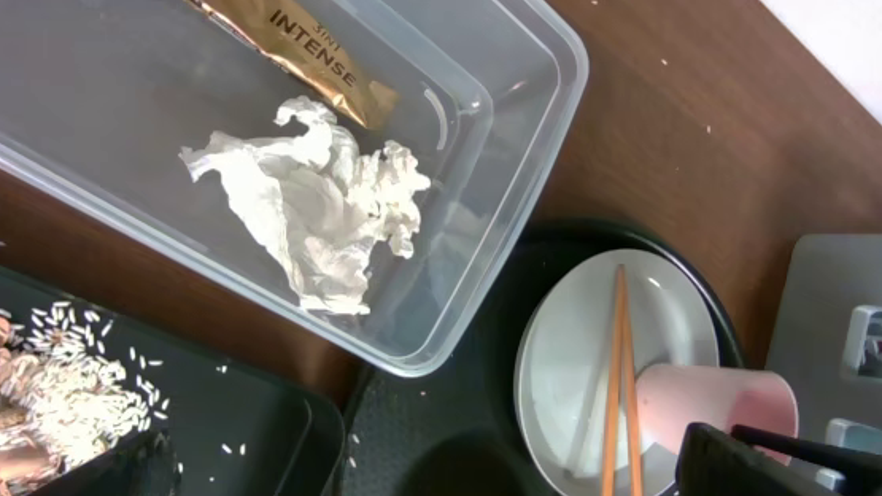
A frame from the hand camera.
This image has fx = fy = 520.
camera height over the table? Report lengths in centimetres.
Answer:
It's 30.3 cm up.
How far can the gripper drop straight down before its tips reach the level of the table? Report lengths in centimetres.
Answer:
The drop is 21.6 cm.
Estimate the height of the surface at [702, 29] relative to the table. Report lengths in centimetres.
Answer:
It's 0.0 cm up.
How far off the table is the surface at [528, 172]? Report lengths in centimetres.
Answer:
Its height is 9.7 cm.
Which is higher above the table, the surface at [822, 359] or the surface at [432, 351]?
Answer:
The surface at [432, 351] is higher.
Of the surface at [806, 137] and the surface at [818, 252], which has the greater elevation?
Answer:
The surface at [818, 252] is higher.
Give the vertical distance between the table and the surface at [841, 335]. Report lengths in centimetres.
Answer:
It's 5.4 cm up.
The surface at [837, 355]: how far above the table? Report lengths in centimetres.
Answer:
It's 5.5 cm up.
